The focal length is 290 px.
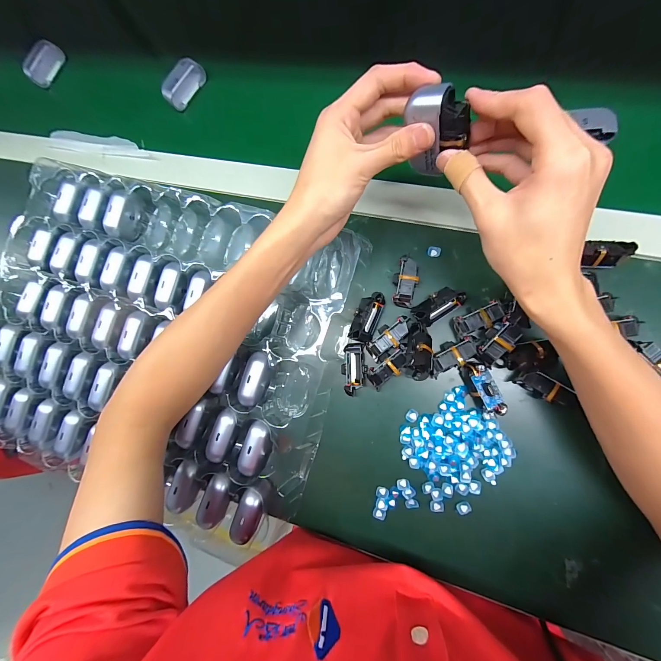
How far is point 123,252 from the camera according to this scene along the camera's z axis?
1.157 ft

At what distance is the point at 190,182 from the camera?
1.311ft

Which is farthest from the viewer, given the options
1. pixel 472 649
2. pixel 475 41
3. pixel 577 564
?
pixel 475 41

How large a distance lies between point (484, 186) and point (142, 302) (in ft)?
1.164

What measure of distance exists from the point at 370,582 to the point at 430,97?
0.373 metres

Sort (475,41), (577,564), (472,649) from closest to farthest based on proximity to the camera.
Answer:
(472,649)
(577,564)
(475,41)

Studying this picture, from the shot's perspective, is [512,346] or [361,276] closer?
[512,346]

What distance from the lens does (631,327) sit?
26.4cm

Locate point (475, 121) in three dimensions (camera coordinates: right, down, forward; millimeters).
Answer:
(103, -149, 210)

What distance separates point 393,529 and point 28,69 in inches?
30.67

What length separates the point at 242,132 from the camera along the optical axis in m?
0.716

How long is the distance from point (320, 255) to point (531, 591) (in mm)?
384

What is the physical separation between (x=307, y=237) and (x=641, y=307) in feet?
1.041

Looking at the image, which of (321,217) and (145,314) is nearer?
(321,217)

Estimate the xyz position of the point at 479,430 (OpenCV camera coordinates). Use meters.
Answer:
(0.146, 0.097, 0.287)

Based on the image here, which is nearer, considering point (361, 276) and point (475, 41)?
point (361, 276)

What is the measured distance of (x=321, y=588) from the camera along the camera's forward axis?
22.1 centimetres

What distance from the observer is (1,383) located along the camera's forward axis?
36.5cm

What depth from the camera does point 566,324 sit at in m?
0.202

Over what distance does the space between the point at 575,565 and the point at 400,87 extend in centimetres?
42.8

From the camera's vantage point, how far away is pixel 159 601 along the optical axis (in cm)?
18.8

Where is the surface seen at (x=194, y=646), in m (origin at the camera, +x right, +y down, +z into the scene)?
(-0.079, 0.184, 0.171)

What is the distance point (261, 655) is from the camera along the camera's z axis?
0.590ft
